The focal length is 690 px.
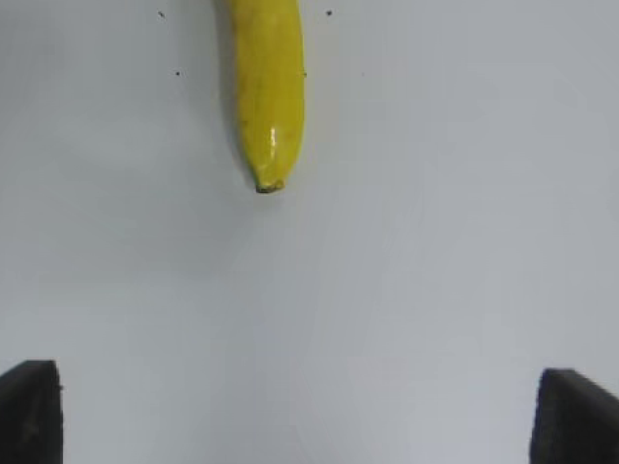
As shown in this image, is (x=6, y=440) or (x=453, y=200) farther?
(x=453, y=200)

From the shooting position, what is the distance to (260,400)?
1.121 ft

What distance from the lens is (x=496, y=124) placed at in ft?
1.21

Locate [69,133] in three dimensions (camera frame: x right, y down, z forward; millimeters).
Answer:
(-128, -53, 367)

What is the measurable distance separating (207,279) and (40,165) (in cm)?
10.8

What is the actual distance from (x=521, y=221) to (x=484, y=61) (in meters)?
0.09

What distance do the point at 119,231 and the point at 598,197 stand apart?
24.9cm

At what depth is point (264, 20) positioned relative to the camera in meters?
0.34

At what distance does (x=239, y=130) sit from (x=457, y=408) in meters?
0.18

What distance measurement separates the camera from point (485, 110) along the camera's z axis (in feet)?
1.21

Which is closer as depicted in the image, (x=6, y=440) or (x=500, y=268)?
(x=6, y=440)

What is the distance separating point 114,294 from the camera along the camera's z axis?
0.35 meters

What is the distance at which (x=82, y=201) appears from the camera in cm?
36.0

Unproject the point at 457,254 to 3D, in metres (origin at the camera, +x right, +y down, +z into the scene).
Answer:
(0.076, 0.011, 0.355)

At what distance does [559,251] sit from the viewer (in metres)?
0.36

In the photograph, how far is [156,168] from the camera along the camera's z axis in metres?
0.36

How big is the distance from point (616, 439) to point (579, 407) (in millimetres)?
10

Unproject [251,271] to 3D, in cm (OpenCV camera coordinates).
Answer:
(-3.0, 2.0, 35.3)

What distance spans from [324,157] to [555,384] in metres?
0.26

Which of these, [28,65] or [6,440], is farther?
[28,65]

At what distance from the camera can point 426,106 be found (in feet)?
1.22
